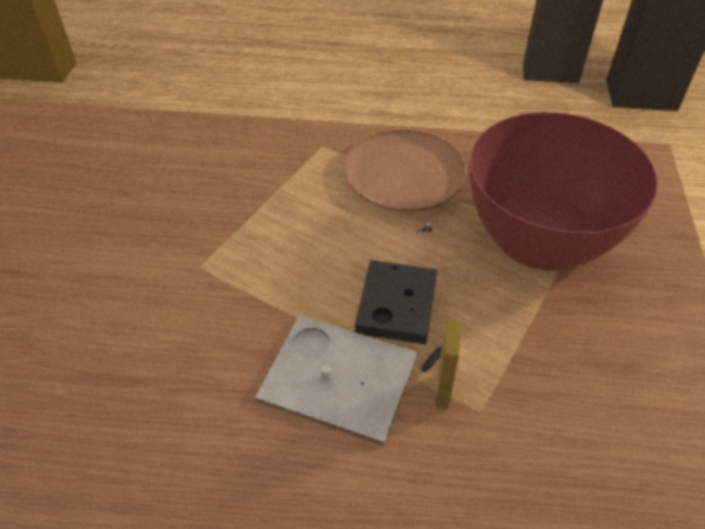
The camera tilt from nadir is 41°.
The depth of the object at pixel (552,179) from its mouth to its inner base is 11 centimeters.
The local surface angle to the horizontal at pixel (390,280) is 0°.
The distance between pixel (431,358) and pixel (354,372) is 9 centimeters.
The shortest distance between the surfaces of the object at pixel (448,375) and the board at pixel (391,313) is 4 centimeters.
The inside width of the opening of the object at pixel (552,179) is 23 centimeters.
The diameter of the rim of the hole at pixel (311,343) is 5 centimeters.
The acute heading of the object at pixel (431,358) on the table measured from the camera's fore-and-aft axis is 39°.
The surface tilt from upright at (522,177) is 30°.
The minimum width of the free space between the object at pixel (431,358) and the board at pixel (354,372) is 1 centimeter.
